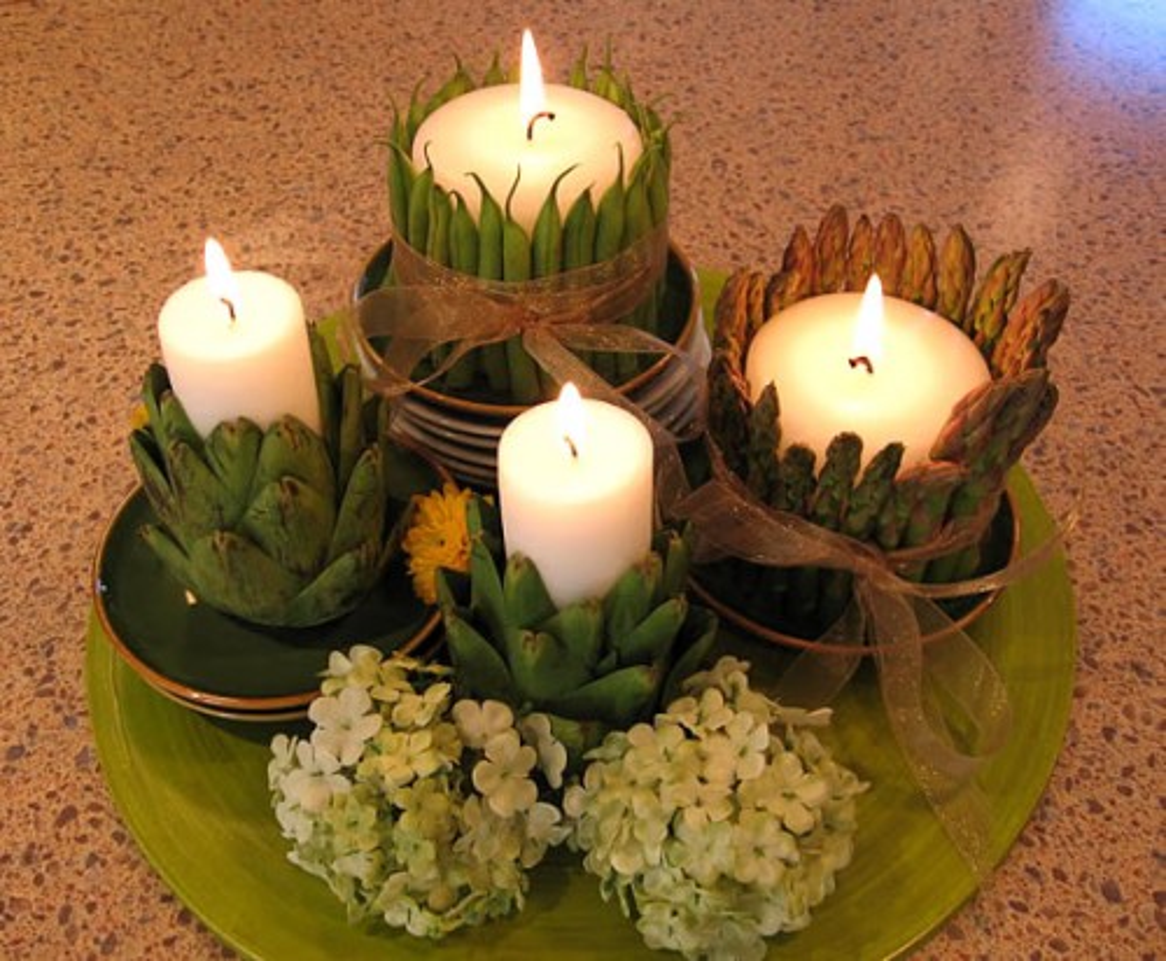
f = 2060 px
**What's the distance from my viewpoint to the white pillar candle seen at (857, 386) in inches? Tell me briefly.**
Somewhere near 32.1 inches.

**In this picture, how far from the camera is the round green platter seen at (563, 913) in inches? Tell me briefly.**
Roughly 31.3 inches.

**between the asparagus spear wrapped candle seen at (861, 456) and the point at (875, 117) which is further from camera
Answer in a sentence.**
I think the point at (875, 117).

